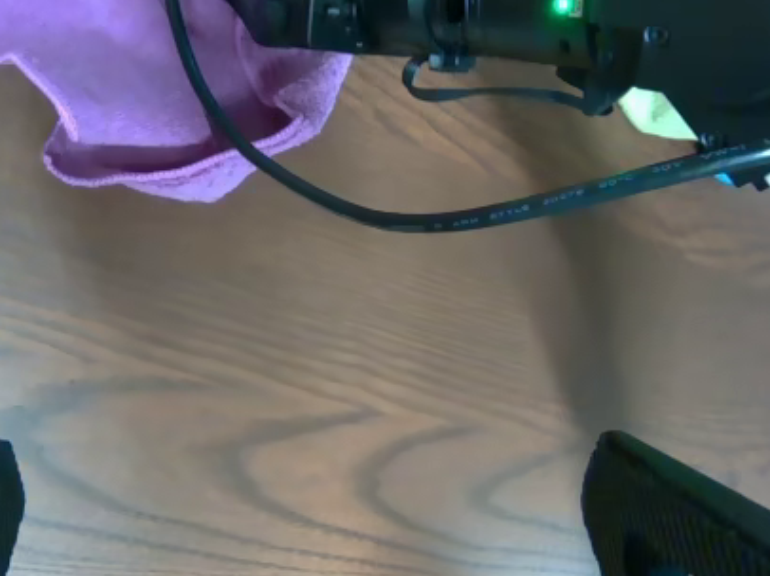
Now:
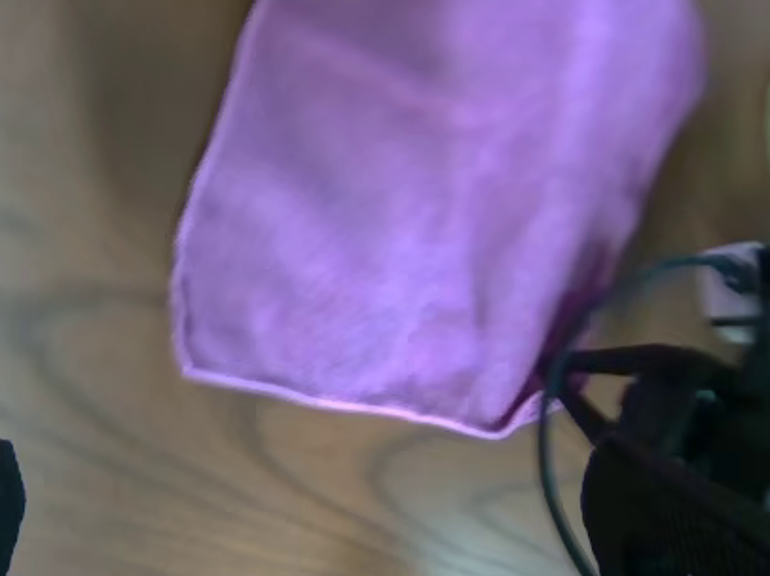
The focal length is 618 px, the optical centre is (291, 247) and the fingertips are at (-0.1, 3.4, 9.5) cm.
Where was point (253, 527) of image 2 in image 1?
[271, 568]
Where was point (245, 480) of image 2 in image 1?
[251, 526]
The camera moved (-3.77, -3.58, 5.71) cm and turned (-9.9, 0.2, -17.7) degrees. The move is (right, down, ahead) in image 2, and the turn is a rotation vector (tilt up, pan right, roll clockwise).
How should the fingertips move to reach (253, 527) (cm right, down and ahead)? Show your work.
In image 1: (271, 568)
Lens distortion: small
With the camera's turn undone = (271, 568) rotated by (9.9, -0.2, 17.7) degrees = (196, 424)
Disparity in y = 424 − 527 = -103 px
Pixels from centre = 424 − 247 = 177 px
Depth = (focal length × move down − pixels from centre × move ahead) / disparity = (618 × (-3.58) − 177 × 5.71) / (-103) = (-2212.44 − 1010.67) / (-103) = -3223.11 / (-103) = 31.3 cm
Right of the camera = (x − centre x) × depth / focal length = (253 − 291) × 31.3 / 618 = -1.9 cm
Down from the camera = (y − centre y) × depth / focal length = (527 − 247) × 31.3 / 618 = 14.2 cm
Offset = (right, down, depth) − fingertips = (-1.9, 14.2, 31.3) − (-0.1, 3.4, 9.5) = (-1.8, 10.8, 21.8) cm
Is that point where the fingertips would close? no
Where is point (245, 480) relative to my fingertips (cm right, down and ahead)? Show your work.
In image 1: (251, 526)
Lens distortion: small
With the camera's turn undone = (251, 526) rotated by (9.9, -0.2, 17.7) degrees = (189, 384)
Disparity in y = 384 − 480 = -96 px
Pixels from centre = 384 − 247 = 137 px
Depth = (focal length × move down − pixels from centre × move ahead) / disparity = (618 × (-3.58) − 137 × 5.71) / (-96) = (-2212.44 − 782.27) / (-96) = -2994.71 / (-96) = 31.2 cm
Right of the camera = (x − centre x) × depth / focal length = (245 − 291) × 31.2 / 618 = -2.3 cm
Down from the camera = (y − centre y) × depth / focal length = (480 − 247) × 31.2 / 618 = 11.8 cm
Offset = (right, down, depth) − fingertips = (-2.3, 11.8, 31.2) − (-0.1, 3.4, 9.5) = (-2.2, 8.4, 21.7) cm
Is that point where the fingertips would close? no
